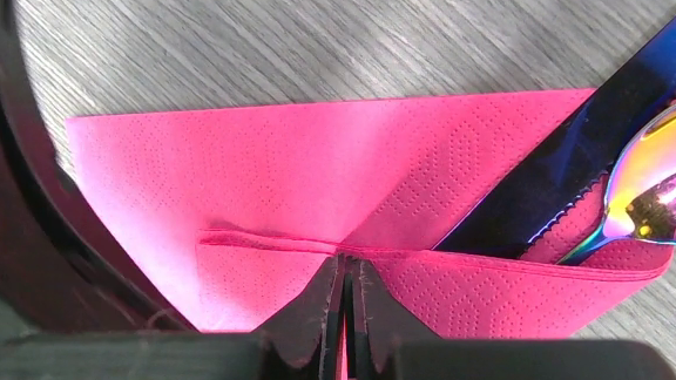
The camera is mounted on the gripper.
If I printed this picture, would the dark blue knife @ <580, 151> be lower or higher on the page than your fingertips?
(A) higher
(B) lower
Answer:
(A) higher
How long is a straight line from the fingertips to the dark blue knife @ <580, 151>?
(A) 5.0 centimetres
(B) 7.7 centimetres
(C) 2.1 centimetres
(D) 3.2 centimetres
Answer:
(B) 7.7 centimetres
